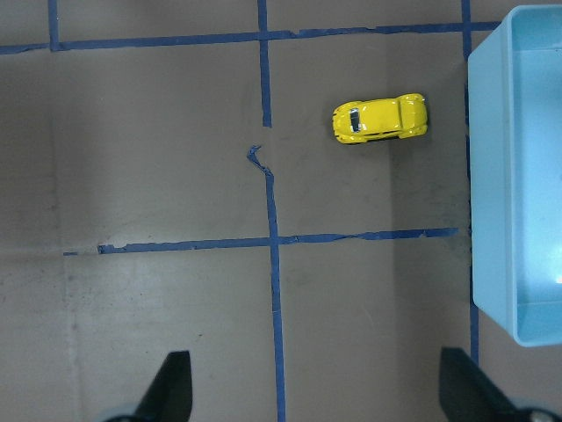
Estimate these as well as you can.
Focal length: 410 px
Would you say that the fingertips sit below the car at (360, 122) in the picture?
Yes.

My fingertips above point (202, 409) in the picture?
Yes.

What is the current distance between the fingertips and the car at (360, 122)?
My estimate: 344 mm.

